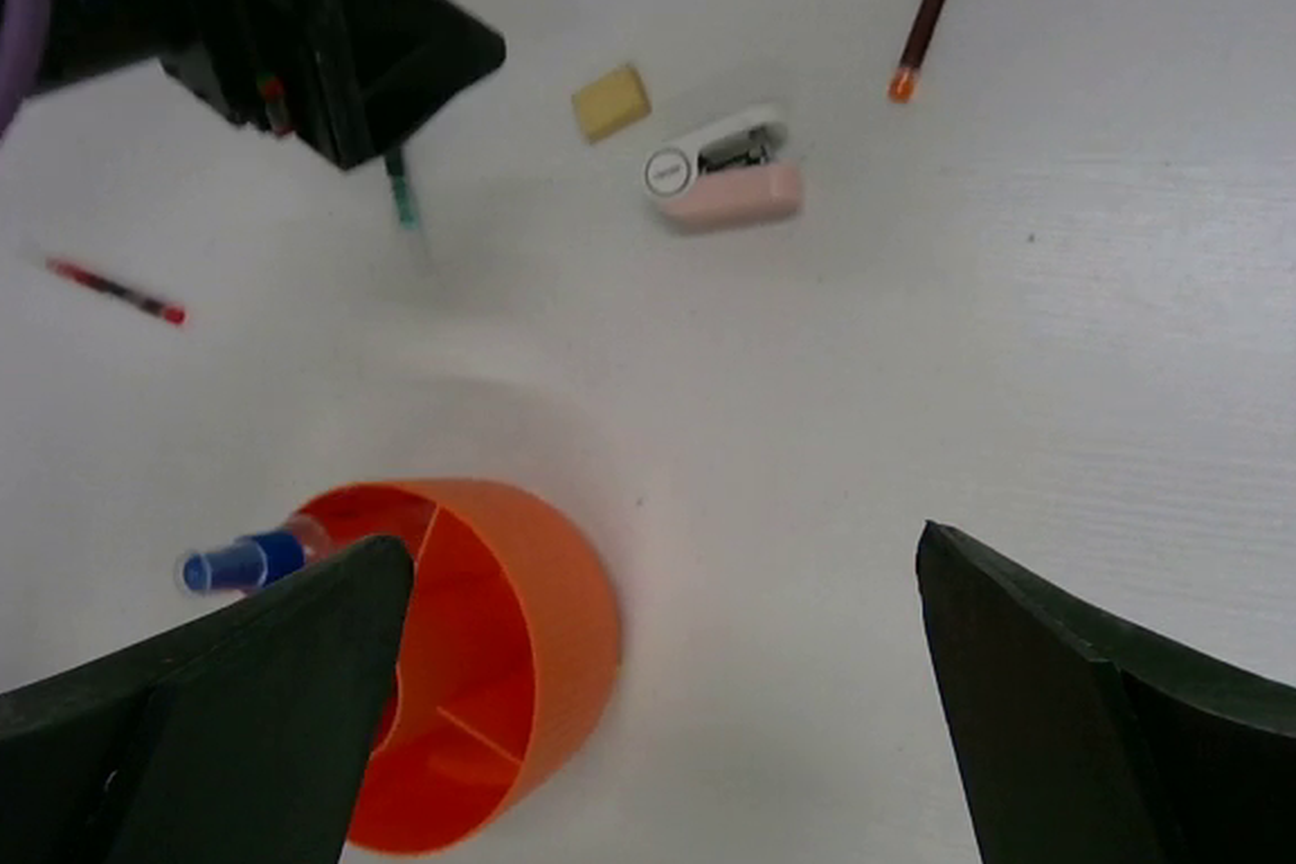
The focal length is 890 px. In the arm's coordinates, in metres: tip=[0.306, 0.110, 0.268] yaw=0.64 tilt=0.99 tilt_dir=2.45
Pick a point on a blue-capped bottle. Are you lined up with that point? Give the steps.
Blue-capped bottle: at (255, 561)
Going straight down, the gripper lands at: (885, 515)
Error right in the image ≈ -0.201 m
Error up in the image ≈ -0.012 m
Image right, in the arm's axes = (cos(yaw), sin(yaw)) = (cos(0.64), sin(0.64)) = (0.802, 0.597)
Image up, in the arm's axes = (-sin(yaw), cos(yaw)) = (-0.597, 0.802)
Move = error right · image right + error up · image up = -0.201 · (0.802, 0.597) + (-0.012) · (-0.597, 0.802) = (-0.154, -0.130) m
New position = tip + move = (0.306, 0.110) + (-0.154, -0.130) = (0.152, -0.020) m
Distance to move = √((-0.154)² + (-0.130)²) = 0.202 m
Lined up (within 0.02 m)? 0.202 ≥ 0.02, so no
